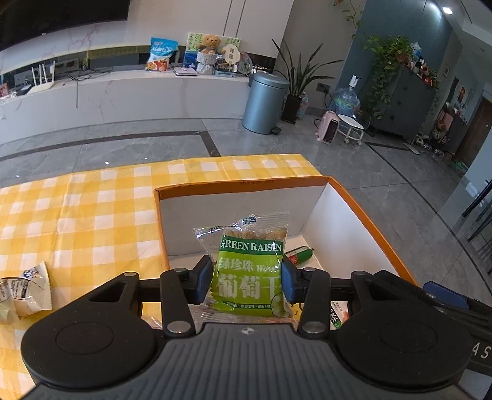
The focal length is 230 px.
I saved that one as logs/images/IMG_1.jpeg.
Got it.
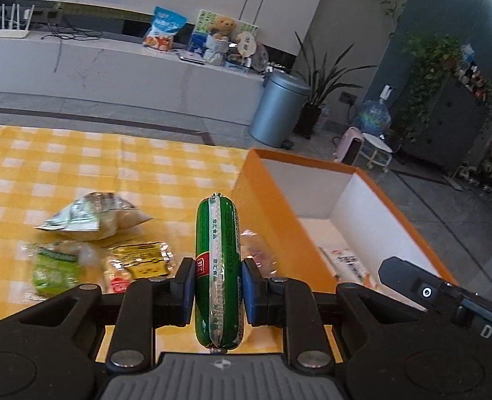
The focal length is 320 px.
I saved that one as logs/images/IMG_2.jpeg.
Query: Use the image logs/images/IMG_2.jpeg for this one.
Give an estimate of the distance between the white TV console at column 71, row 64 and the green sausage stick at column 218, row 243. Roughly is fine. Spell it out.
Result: one hundred fifty-six centimetres
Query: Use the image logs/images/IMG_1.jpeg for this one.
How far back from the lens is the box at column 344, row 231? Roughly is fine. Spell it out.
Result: twenty-five centimetres
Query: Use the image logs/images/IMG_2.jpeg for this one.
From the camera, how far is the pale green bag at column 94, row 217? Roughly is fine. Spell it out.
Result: twenty-seven centimetres
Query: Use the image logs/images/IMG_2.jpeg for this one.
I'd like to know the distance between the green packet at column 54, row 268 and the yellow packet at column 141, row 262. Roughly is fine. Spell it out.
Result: nine centimetres
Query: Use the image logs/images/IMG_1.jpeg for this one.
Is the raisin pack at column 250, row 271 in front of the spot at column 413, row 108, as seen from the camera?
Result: yes
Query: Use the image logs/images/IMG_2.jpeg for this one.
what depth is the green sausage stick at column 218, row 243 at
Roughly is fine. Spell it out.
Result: fourteen centimetres
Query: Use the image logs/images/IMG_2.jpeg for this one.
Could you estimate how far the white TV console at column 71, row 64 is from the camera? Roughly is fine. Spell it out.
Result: one hundred twenty-eight centimetres
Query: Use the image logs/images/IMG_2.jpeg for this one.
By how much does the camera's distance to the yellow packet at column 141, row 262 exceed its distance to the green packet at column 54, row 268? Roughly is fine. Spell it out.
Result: five centimetres
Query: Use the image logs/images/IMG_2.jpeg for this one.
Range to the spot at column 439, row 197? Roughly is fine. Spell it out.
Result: two hundred twenty-eight centimetres
